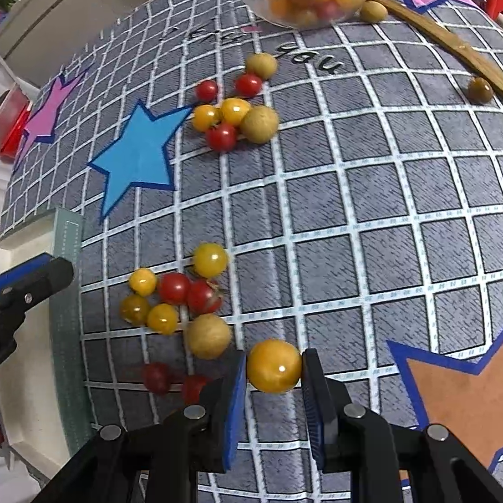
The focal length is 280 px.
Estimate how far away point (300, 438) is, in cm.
15.8
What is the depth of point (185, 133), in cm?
19.8
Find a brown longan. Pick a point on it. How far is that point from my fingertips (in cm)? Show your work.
Where the fingertips would meet: at (274, 365), depth ≈ 12.9 cm
Brown longan: at (209, 335), depth ≈ 15.5 cm
Ahead = object depth - fingertip depth = 15.5 - 12.9 = 2.6 cm
Right of the fingertips ≈ -3.7 cm
Down from the fingertips ≈ -1.0 cm
Total distance = √(ahead² + right² + down²) = √(2.6² + (-3.7)² + (-1.0)²) = 4.6 cm
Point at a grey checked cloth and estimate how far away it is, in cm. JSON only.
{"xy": [370, 205], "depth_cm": 15.8}
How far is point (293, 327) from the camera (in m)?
0.16
